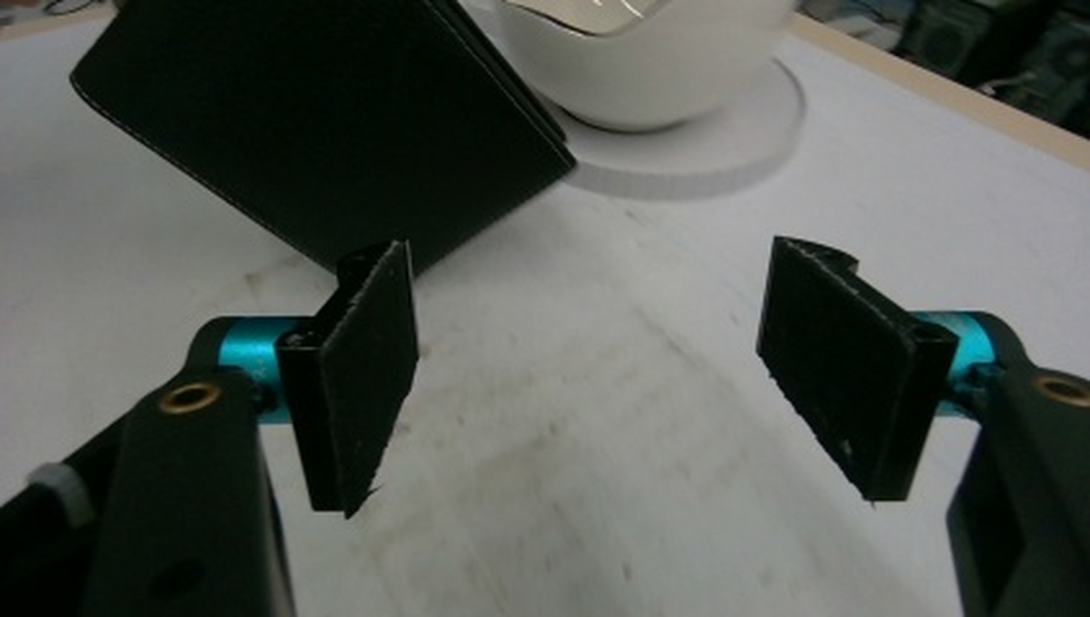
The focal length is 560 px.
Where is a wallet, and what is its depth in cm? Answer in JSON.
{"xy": [343, 109], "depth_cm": 16.6}
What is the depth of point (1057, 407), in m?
0.06
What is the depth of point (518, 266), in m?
0.23
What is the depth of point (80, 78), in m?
0.16
